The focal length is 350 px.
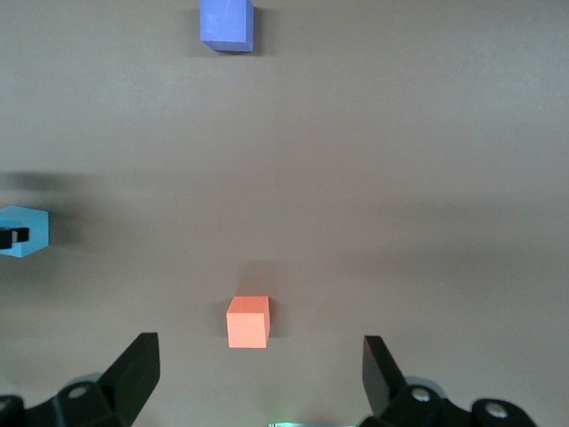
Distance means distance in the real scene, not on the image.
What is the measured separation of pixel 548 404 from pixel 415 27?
688mm

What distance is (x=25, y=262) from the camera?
2.005 feet

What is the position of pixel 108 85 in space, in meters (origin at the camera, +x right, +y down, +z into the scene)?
(-0.268, -0.194, 0.527)

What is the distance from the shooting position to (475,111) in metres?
0.51

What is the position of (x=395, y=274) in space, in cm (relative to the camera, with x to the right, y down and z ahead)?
(18.4, 10.2, 57.6)

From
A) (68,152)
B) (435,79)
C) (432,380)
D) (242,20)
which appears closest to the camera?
(242,20)

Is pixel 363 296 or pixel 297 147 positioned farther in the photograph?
pixel 363 296

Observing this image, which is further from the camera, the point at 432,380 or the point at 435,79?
the point at 432,380

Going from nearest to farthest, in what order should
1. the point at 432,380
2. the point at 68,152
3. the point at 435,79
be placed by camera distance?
1. the point at 435,79
2. the point at 68,152
3. the point at 432,380

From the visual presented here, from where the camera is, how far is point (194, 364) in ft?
2.12

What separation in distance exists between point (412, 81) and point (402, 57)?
0.04 meters

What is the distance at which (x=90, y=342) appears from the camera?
64.6 cm

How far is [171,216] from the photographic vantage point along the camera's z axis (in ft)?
1.88

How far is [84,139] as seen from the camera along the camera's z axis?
550mm

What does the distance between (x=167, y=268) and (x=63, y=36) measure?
0.39 meters

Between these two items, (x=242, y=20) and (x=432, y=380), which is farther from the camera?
(x=432, y=380)

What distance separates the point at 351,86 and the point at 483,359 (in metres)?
0.52

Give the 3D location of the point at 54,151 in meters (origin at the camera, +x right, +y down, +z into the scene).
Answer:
(-0.371, -0.100, 0.558)

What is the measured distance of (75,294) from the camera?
0.62m

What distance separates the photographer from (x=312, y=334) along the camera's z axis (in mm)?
614

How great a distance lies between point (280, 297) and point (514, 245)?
15.37 inches

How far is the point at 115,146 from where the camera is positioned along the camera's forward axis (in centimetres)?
55.0

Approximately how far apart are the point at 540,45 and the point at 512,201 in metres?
0.22
